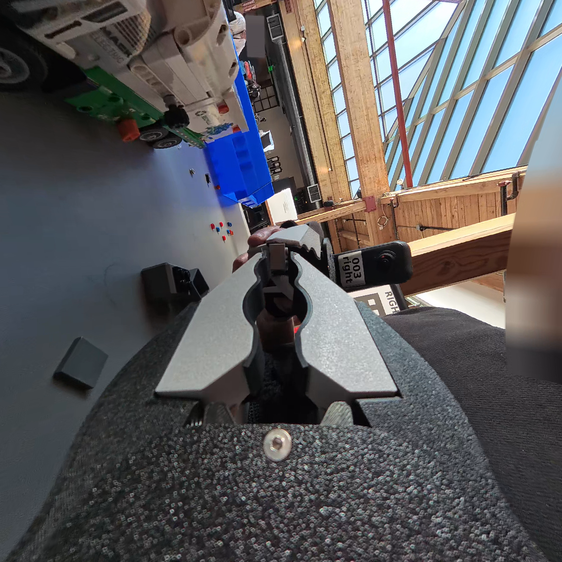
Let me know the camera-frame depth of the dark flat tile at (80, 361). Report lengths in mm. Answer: 98 millimeters
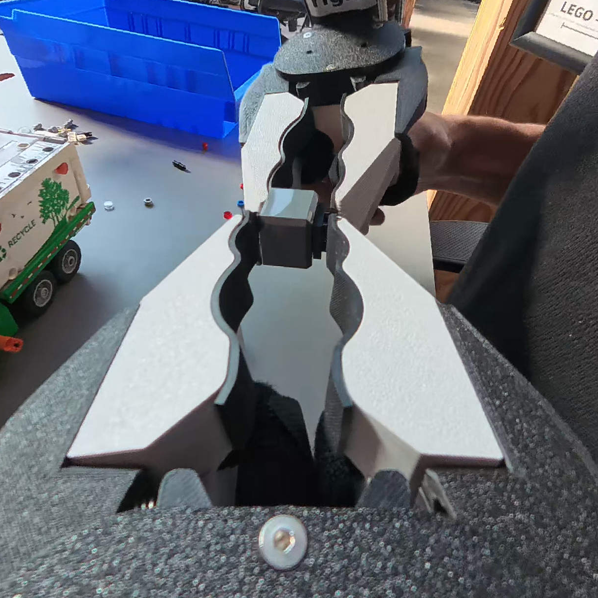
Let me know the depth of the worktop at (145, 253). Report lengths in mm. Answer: 312 millimeters
